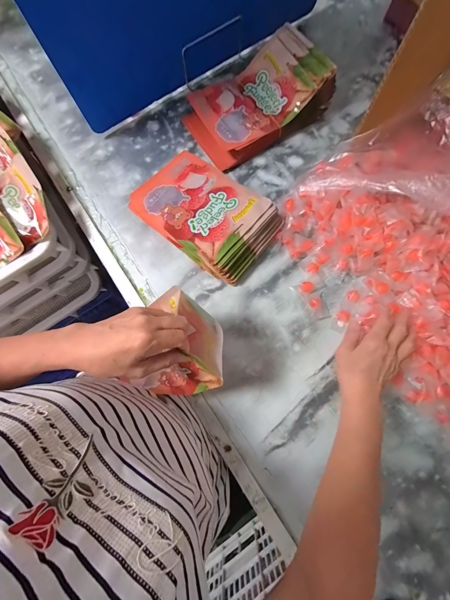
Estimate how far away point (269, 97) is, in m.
0.466
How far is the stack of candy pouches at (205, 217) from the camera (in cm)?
46.9
